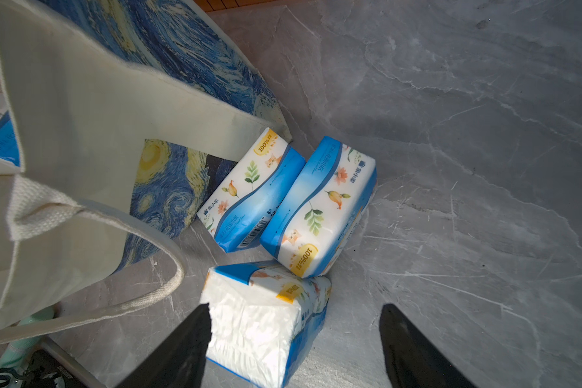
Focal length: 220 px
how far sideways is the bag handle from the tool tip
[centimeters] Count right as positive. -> -13.6
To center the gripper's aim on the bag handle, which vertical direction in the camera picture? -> up
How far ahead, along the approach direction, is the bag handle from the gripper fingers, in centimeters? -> 3.6
